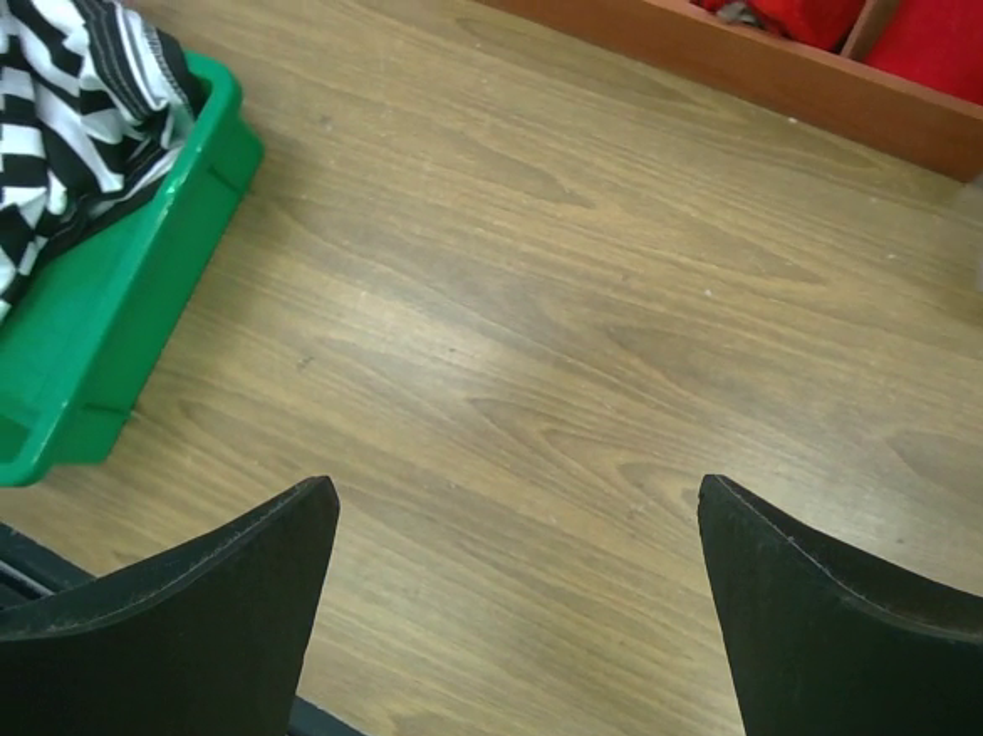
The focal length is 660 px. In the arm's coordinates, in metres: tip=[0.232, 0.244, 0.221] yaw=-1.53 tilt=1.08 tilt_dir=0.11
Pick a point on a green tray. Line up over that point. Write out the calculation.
Green tray: pixel (84, 339)
Spot straight below the gripper: (582, 519)
Gap right in the image ≈ -0.245 m
Gap up in the image ≈ 0.092 m
Image right, in the arm's axes = (cos(yaw), sin(yaw)) = (cos(-1.53), sin(-1.53)) = (0.041, -0.999)
Image up, in the arm's axes = (-sin(yaw), cos(yaw)) = (0.999, 0.041)
Move = gap right · image right + gap up · image up = -0.245 · (0.041, -0.999) + 0.092 · (0.999, 0.041) = (0.082, 0.249) m
Target = tip + move = (0.232, 0.244) + (0.082, 0.249) = (0.314, 0.493) m
Distance to move = √(0.082² + 0.249²) = 0.262 m
Lined up before the move (within 0.02 m)? 0.262 ≥ 0.02, so no
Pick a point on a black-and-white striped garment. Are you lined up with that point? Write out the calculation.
Black-and-white striped garment: pixel (103, 99)
Spot straight below the gripper: (582, 519)
Gap right in the image ≈ -0.257 m
Gap up in the image ≈ 0.234 m
Image right, in the arm's axes = (cos(yaw), sin(yaw)) = (cos(-1.53), sin(-1.53)) = (0.041, -0.999)
Image up, in the arm's axes = (-sin(yaw), cos(yaw)) = (0.999, 0.041)
Move = gap right · image right + gap up · image up = -0.257 · (0.041, -0.999) + 0.234 · (0.999, 0.041) = (0.223, 0.266) m
Target = tip + move = (0.232, 0.244) + (0.223, 0.266) = (0.455, 0.510) m
Distance to move = √(0.223² + 0.266²) = 0.347 m
Lined up (within 0.02 m)? 0.347 ≥ 0.02, so no
